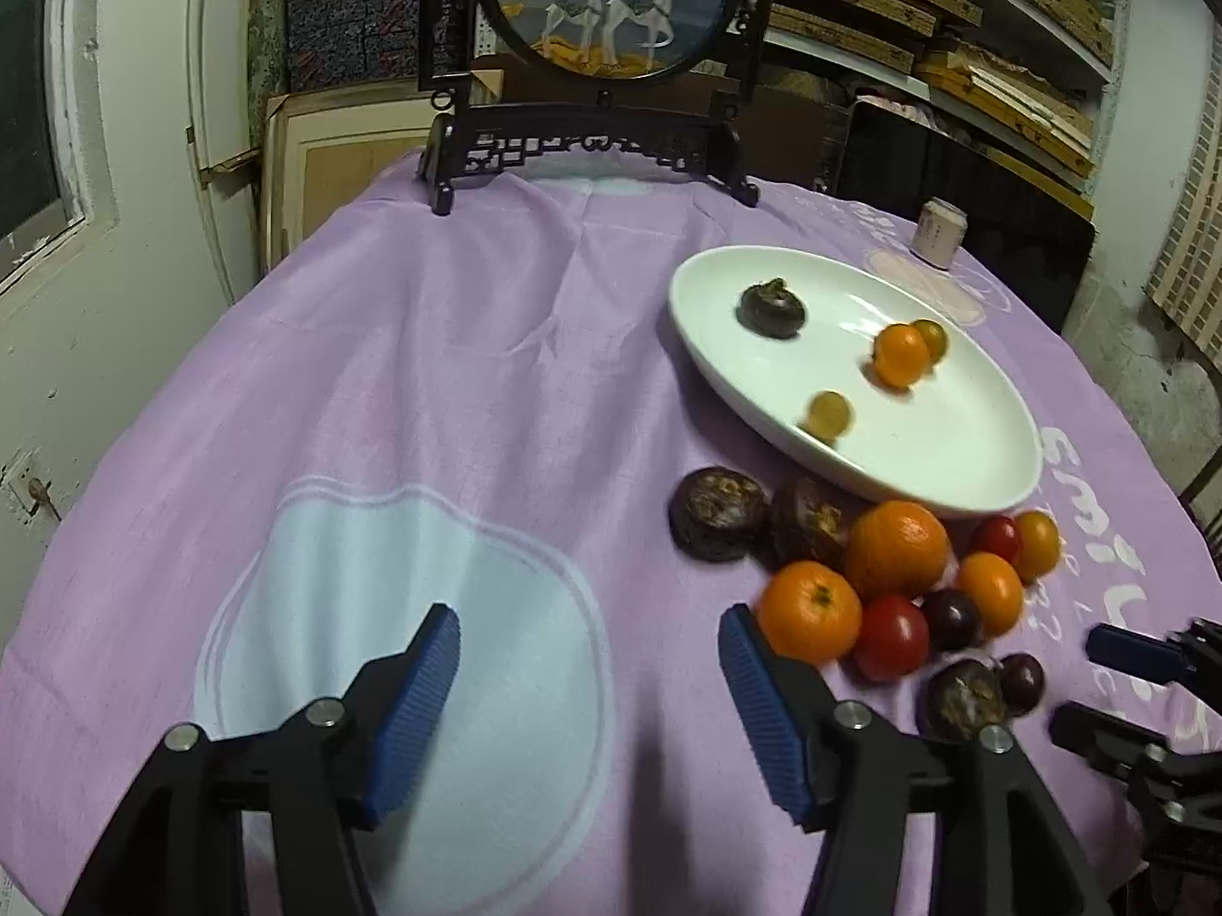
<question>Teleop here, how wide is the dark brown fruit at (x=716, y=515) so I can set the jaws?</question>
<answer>0.037 m</answer>
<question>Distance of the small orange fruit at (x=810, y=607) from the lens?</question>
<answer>0.157 m</answer>
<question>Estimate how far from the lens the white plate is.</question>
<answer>0.260 m</answer>
